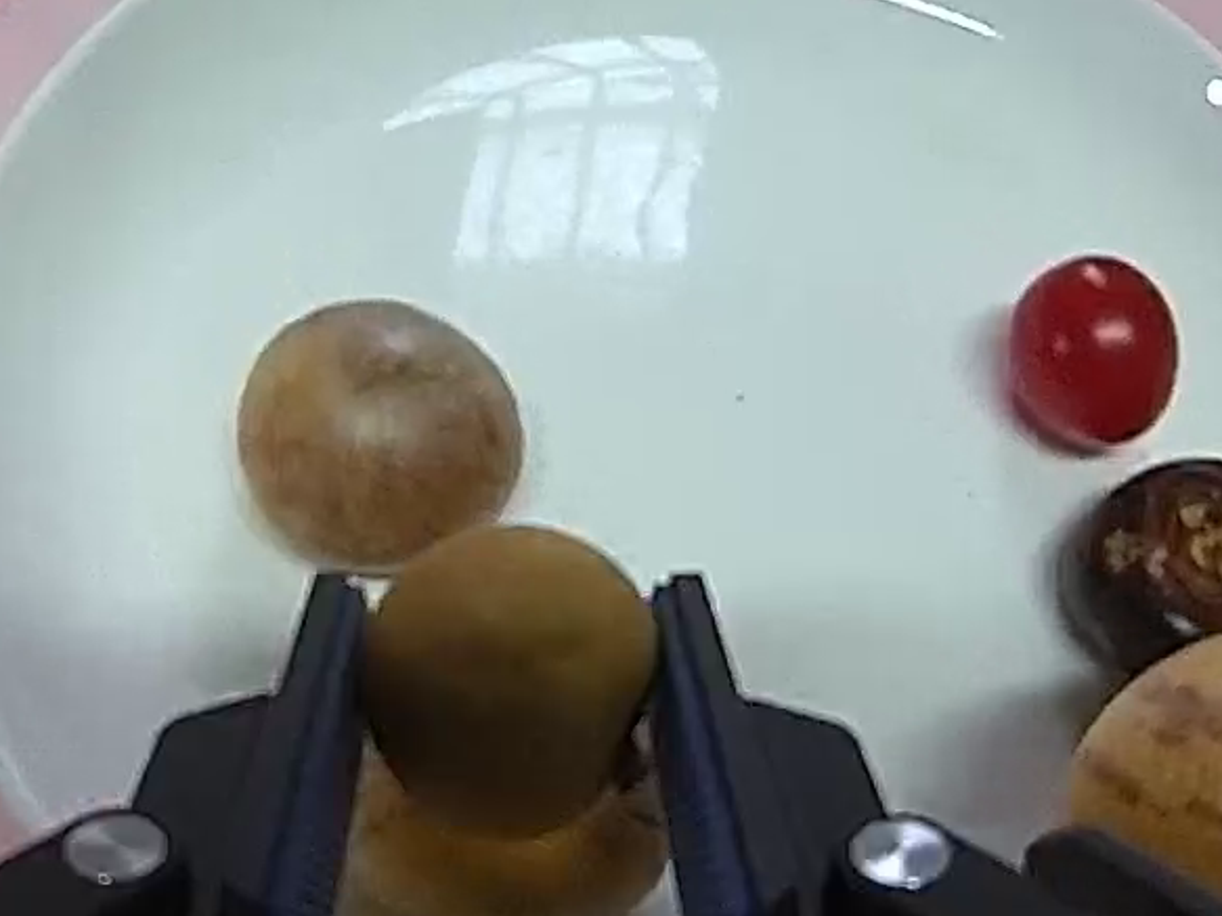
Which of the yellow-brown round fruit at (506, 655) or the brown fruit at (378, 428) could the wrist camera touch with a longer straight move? The brown fruit
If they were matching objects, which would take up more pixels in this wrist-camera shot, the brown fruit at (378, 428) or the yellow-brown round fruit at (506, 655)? The yellow-brown round fruit
